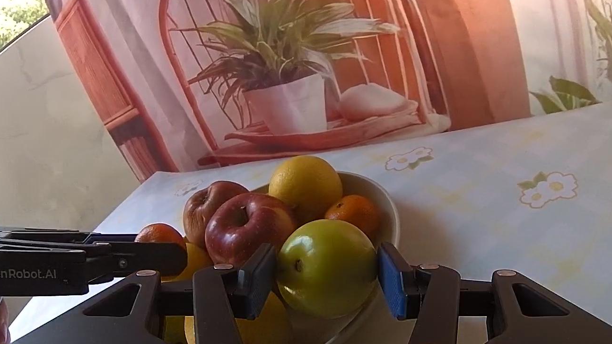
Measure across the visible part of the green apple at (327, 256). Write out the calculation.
True size ≈ 4.0 cm
Opposite edges: (323, 318), (330, 219)
Size in pixels = √((330 − 323)² + (318 − 219)²) = 99 px
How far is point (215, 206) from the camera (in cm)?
25.0
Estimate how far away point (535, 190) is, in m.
0.215
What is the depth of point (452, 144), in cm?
30.9
